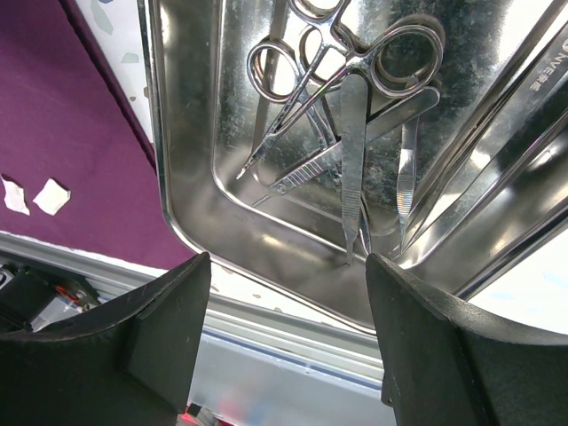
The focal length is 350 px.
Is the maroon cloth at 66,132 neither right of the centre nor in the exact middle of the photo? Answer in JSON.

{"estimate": "yes"}

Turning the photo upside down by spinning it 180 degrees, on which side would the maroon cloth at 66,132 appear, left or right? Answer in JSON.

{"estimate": "right"}

